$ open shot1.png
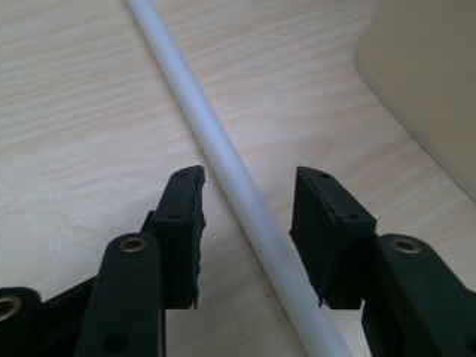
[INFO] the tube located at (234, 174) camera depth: 0.130 m
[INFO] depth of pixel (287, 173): 0.139 m
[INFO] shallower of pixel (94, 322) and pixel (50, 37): pixel (94, 322)
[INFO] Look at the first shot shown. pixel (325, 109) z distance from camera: 0.157 m
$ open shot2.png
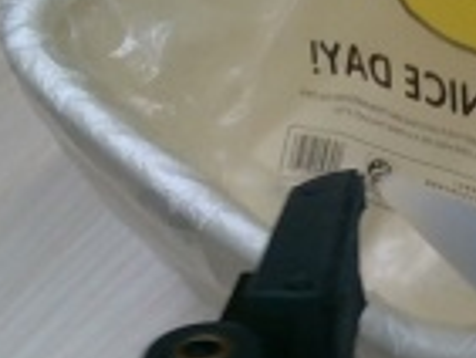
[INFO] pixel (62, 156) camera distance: 0.357 m
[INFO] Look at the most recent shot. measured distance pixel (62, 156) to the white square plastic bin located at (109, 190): 0.171 m
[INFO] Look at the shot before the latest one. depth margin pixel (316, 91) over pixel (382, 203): 0.024 m
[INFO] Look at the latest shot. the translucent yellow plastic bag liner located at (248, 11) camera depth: 0.260 m
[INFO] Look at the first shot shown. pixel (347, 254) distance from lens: 0.075 m
